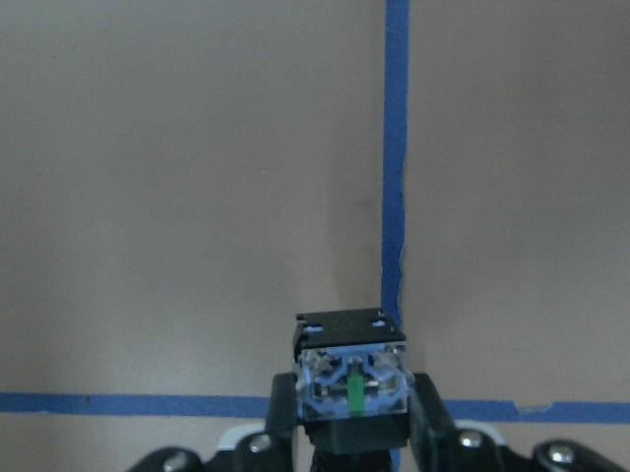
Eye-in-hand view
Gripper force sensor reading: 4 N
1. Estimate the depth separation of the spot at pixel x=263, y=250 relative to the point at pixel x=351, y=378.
55 mm, approximately.
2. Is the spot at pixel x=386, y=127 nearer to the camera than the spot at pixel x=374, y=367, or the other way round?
The spot at pixel x=374, y=367 is closer to the camera.
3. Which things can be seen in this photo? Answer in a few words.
blue tape, black gripper, black-and-clear object, plain surface
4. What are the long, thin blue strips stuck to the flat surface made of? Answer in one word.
tape
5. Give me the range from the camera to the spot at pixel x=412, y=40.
It's about 189 mm away.
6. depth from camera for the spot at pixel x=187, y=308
Its depth is about 202 mm.
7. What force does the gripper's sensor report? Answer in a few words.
4 N
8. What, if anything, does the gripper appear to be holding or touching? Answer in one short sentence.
It appears to be holding a small black and clear object with a green strip in the middle.
